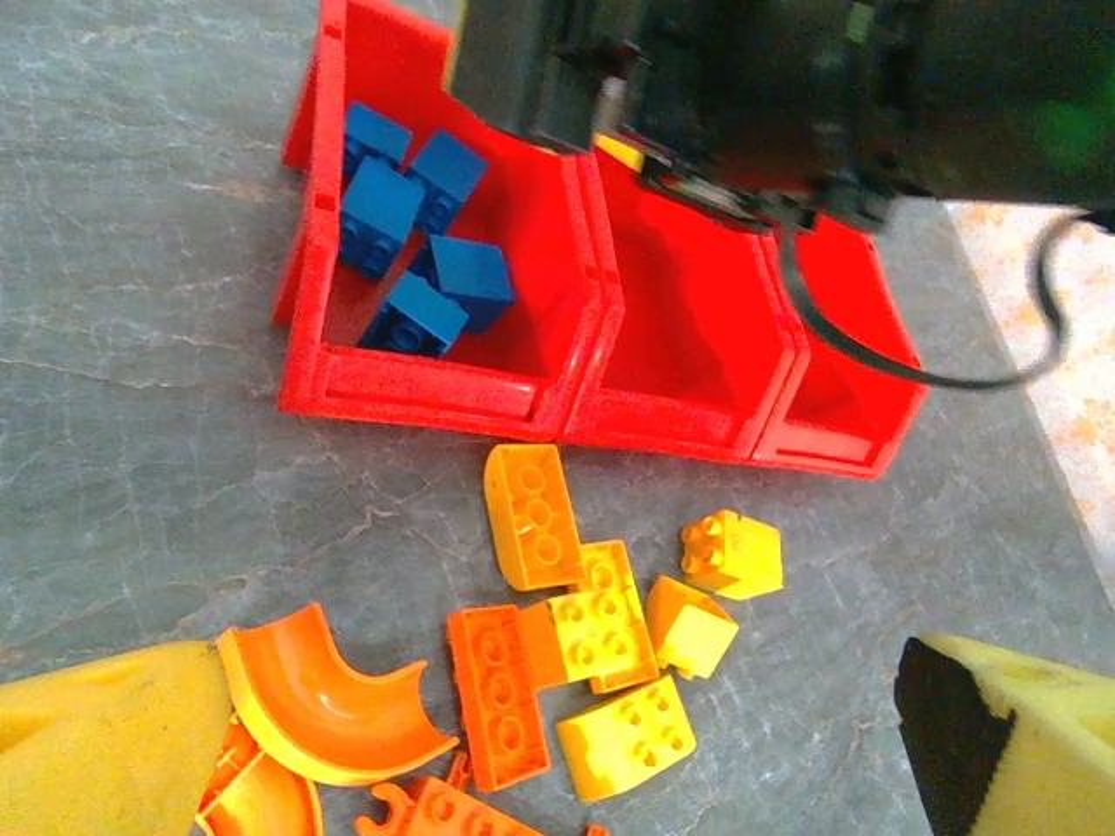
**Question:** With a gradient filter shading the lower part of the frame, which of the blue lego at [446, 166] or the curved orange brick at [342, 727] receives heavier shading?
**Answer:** The curved orange brick.

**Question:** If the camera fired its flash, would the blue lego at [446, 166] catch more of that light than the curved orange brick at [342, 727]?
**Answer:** No.

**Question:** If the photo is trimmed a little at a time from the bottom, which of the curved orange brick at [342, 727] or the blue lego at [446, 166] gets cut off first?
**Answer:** The curved orange brick.

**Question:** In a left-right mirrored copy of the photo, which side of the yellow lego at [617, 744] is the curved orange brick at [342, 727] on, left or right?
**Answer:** Right.

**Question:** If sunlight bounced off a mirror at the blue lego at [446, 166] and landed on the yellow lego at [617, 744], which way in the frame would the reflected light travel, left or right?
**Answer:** Right.

